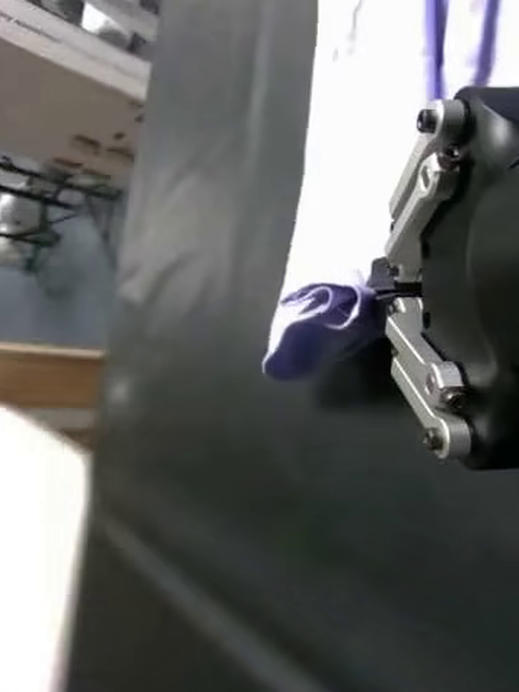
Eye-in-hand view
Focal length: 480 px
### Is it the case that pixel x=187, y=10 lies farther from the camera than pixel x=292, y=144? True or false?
true

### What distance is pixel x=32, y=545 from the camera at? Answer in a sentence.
I'd estimate 64.7 cm.

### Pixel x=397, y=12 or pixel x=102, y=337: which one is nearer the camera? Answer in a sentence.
Pixel x=397, y=12 sits closer.

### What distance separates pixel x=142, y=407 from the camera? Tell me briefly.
Around 44.9 cm.

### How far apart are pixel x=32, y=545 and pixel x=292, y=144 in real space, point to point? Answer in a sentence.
I'd say 60.4 cm.

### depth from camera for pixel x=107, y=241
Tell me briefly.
Roughly 249.8 cm from the viewpoint.

